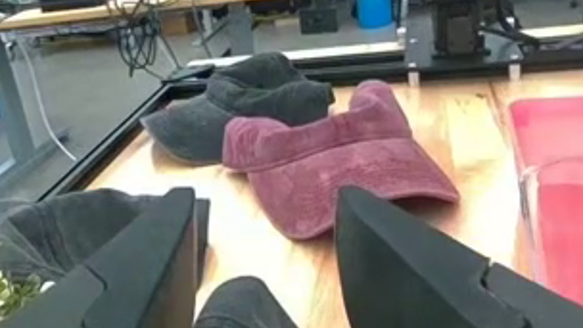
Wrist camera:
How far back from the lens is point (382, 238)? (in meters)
0.086
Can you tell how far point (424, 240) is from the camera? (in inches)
3.4
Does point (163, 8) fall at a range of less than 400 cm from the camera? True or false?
true
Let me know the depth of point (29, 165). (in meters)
2.932
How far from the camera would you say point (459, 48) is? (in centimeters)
74.1
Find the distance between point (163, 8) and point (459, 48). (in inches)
59.0
